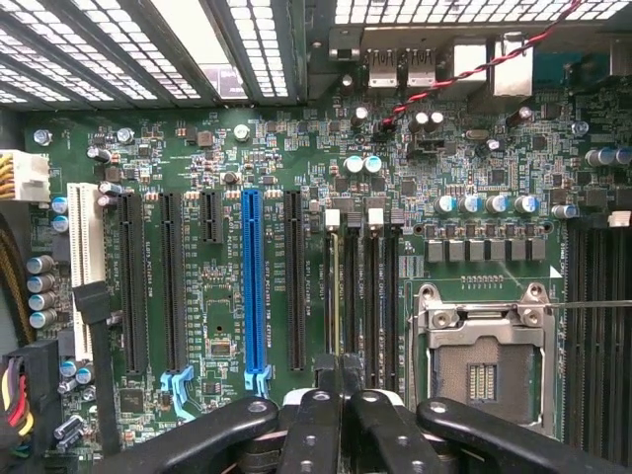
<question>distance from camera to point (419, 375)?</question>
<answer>About 200 millimetres</answer>
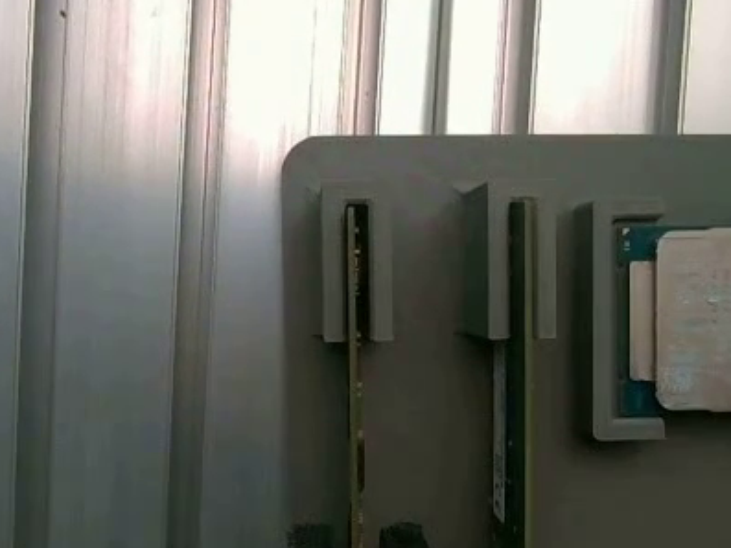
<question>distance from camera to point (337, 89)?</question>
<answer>About 189 millimetres</answer>
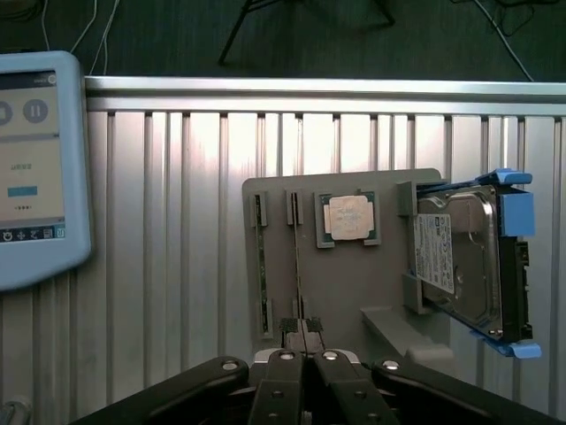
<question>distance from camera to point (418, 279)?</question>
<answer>About 327 millimetres</answer>
